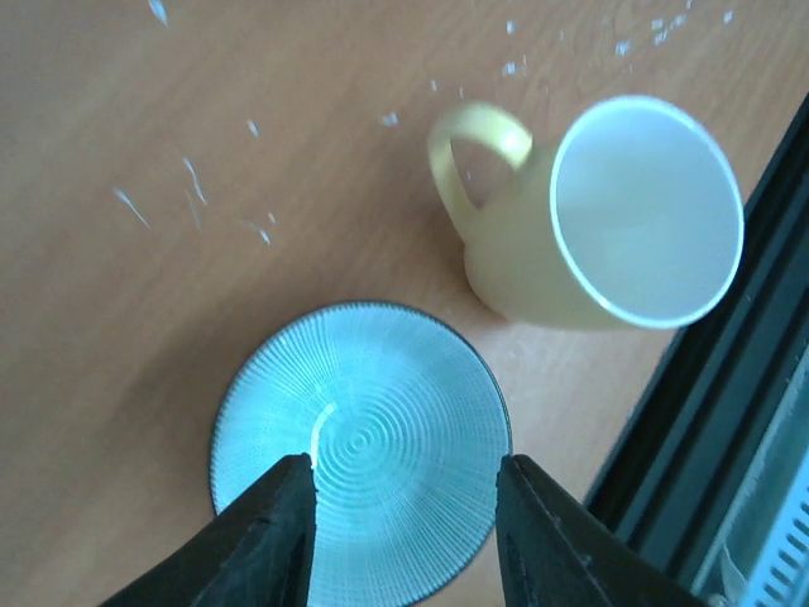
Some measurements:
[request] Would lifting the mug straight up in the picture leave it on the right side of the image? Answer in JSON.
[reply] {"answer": "yes"}
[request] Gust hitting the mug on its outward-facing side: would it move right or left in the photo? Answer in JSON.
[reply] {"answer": "left"}
